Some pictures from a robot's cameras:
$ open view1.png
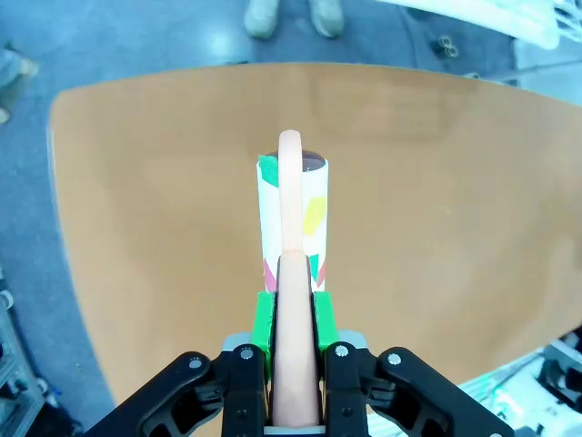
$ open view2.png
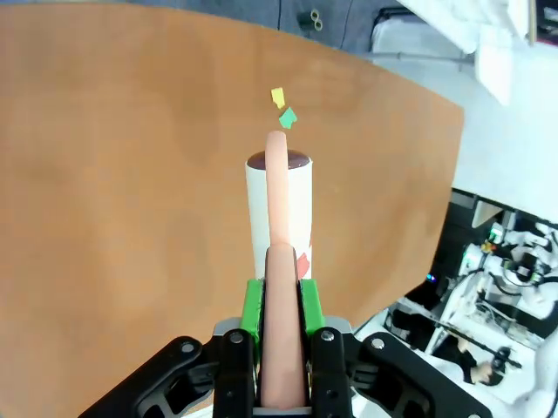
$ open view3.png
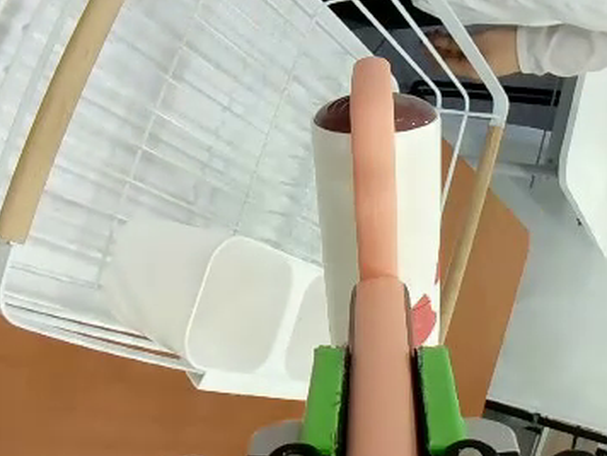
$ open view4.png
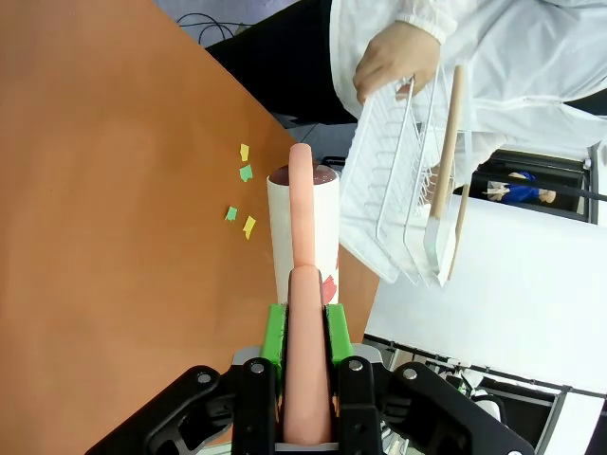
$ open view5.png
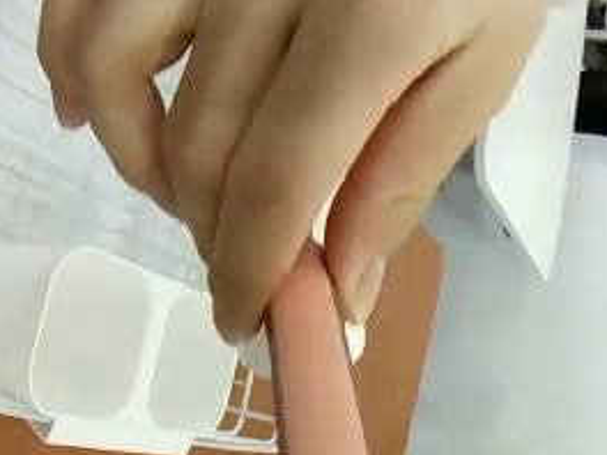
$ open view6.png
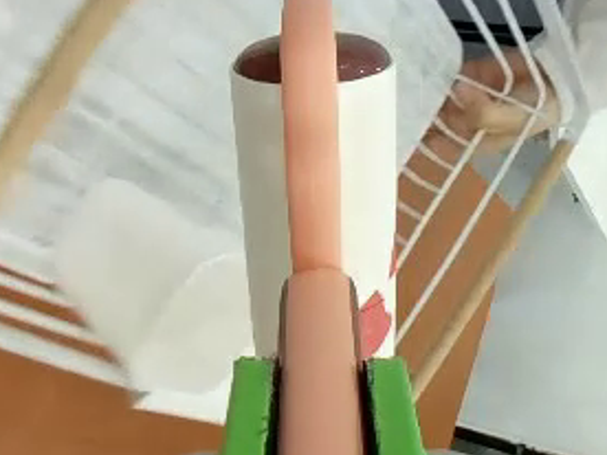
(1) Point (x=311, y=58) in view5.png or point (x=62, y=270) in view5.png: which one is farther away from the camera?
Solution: point (x=62, y=270) in view5.png
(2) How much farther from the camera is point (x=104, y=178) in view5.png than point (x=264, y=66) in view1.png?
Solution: 6.3 in
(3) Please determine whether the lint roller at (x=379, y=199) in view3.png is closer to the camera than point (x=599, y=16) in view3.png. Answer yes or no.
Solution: yes
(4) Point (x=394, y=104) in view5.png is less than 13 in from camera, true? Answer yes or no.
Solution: yes
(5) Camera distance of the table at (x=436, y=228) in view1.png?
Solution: 19.2 in
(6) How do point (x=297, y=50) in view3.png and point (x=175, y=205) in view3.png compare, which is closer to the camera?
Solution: point (x=175, y=205) in view3.png
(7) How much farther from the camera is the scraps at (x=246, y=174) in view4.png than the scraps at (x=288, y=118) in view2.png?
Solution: 4.9 in
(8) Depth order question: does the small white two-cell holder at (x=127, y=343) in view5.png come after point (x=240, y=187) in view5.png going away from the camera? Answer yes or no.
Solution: yes
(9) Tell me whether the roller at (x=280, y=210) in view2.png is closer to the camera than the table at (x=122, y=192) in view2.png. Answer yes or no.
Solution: yes
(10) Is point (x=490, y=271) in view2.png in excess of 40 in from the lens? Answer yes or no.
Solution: yes
